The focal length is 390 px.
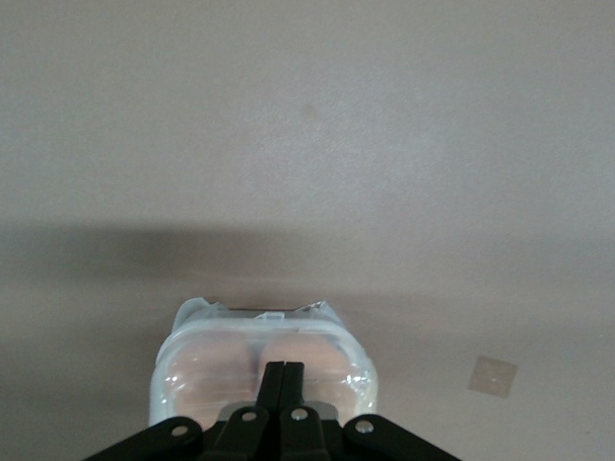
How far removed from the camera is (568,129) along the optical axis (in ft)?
0.78

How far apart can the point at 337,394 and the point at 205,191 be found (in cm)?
12.4

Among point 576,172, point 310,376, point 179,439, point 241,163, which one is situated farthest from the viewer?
point 576,172

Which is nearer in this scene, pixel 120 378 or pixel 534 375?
pixel 120 378

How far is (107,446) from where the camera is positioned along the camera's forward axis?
221 millimetres

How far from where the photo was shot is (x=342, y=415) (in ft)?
0.55

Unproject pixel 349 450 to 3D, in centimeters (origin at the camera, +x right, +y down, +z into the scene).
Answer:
(1.2, 6.0, 10.6)

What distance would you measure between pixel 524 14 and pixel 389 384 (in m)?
0.23

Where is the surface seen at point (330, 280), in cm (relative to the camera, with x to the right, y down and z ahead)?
(1.3, 2.9, 22.9)

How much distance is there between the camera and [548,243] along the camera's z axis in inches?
9.63

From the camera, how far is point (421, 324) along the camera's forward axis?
23.9 cm

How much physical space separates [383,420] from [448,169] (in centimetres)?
16.3

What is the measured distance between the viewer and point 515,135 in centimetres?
23.5

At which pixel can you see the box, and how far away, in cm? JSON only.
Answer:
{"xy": [215, 369], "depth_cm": 17.1}

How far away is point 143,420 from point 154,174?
0.14 metres

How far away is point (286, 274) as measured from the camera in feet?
0.74

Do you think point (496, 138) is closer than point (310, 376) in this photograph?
No

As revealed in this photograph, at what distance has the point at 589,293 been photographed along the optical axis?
0.25m
